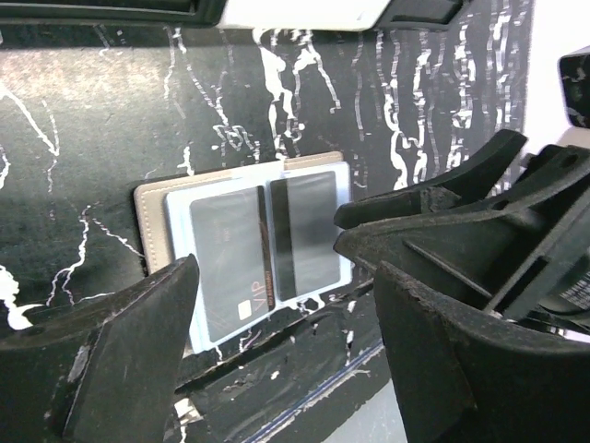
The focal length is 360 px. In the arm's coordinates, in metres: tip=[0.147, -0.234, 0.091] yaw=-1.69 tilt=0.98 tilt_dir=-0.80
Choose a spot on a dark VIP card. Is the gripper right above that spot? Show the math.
Dark VIP card: pixel (230, 228)
Spot straight below the gripper: (201, 243)
Offset right in the picture ≈ 0.020 m
Offset up in the picture ≈ 0.005 m
Picture right, in the arm's axes = (cos(yaw), sin(yaw)) = (cos(-1.69), sin(-1.69)) = (-0.119, -0.993)
Picture up, in the arm's axes = (-sin(yaw), cos(yaw)) = (0.993, -0.119)
Move = offset right × picture right + offset up × picture up = 0.020 × (-0.119, -0.993) + 0.005 × (0.993, -0.119) = (0.003, -0.020) m
New position = tip + move = (0.147, -0.234) + (0.003, -0.020) = (0.150, -0.254) m
Length of the move = √(0.003² + (-0.020)²) = 0.02022 m
Lined up (within 0.02 m)? 0.02022 ≥ 0.02, so no
